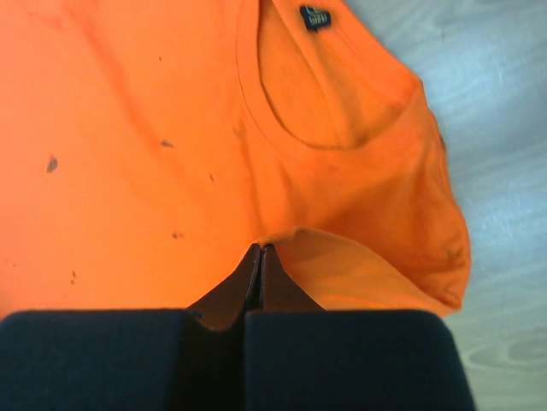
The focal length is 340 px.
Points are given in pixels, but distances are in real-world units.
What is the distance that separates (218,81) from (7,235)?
0.325 m

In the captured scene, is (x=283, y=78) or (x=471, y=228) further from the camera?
(x=283, y=78)

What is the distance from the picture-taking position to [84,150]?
31.3 centimetres

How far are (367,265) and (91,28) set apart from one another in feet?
0.959

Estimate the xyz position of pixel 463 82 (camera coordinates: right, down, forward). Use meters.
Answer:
(0.111, -0.074, 0.197)

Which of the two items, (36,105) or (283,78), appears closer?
(283,78)

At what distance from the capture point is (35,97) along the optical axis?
320 millimetres

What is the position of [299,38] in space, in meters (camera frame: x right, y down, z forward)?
(0.015, -0.106, 0.210)

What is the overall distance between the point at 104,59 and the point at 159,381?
1.046 feet

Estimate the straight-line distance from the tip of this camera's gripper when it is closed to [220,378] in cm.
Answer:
9.4

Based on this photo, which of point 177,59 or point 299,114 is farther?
point 177,59

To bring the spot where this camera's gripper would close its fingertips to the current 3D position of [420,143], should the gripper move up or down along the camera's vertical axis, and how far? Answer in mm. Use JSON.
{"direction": "up", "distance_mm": 58}

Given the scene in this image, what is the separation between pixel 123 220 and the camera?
12.40 inches

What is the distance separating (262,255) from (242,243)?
147 mm

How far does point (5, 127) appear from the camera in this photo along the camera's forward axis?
1.129 ft

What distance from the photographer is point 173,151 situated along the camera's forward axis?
10.94 inches

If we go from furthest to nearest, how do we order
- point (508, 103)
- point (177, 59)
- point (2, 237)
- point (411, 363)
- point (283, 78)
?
point (2, 237)
point (177, 59)
point (283, 78)
point (508, 103)
point (411, 363)

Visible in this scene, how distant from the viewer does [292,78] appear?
0.758 feet

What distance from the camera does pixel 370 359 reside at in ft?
0.102

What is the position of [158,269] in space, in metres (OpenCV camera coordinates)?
(-0.110, 0.058, 0.313)

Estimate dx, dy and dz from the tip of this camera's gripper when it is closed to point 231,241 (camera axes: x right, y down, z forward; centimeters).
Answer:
(-3.1, 0.9, 12.9)

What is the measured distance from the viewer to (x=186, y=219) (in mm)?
289

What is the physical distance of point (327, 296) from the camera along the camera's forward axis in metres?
0.205

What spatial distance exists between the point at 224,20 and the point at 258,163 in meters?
0.105

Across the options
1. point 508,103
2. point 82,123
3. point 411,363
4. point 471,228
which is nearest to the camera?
point 411,363

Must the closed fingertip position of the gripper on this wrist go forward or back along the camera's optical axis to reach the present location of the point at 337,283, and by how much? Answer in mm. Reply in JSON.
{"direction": "forward", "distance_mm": 55}

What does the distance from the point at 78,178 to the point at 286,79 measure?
22.8 centimetres
